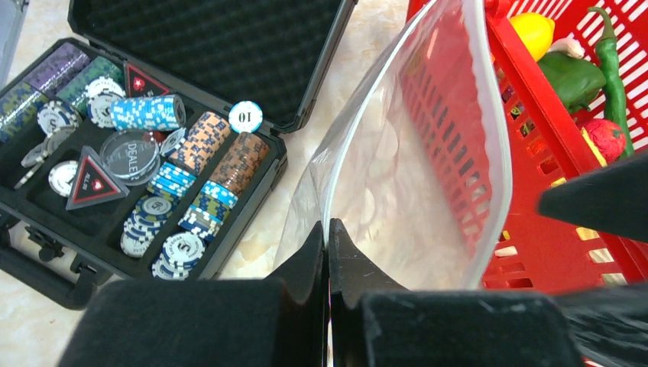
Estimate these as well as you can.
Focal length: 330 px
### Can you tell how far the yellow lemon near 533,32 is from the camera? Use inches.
15.8 in

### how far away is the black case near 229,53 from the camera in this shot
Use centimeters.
39.8 cm

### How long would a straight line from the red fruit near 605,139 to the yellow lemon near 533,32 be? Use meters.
0.155 m

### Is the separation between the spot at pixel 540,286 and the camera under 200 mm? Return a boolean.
false

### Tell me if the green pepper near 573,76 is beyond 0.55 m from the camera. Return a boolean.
false

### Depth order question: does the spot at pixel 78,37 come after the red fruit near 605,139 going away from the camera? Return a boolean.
true

